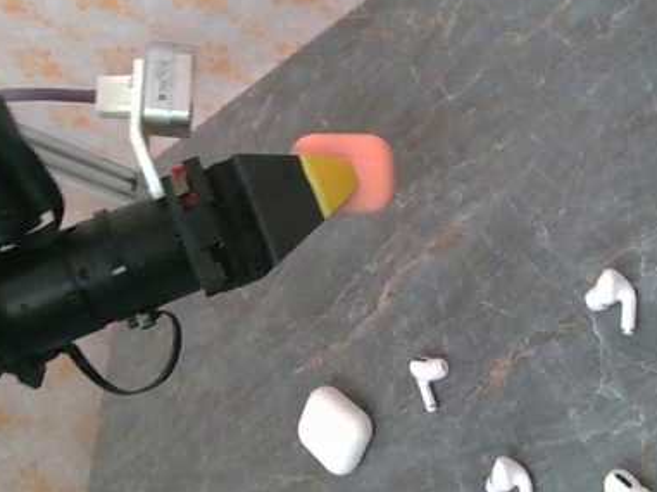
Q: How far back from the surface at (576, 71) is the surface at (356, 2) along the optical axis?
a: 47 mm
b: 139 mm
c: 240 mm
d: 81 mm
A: c
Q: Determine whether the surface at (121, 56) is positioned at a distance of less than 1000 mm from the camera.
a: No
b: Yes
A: b
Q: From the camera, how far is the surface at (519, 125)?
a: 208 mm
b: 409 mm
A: b
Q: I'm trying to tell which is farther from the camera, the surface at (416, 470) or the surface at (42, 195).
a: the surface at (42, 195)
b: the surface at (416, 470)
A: b
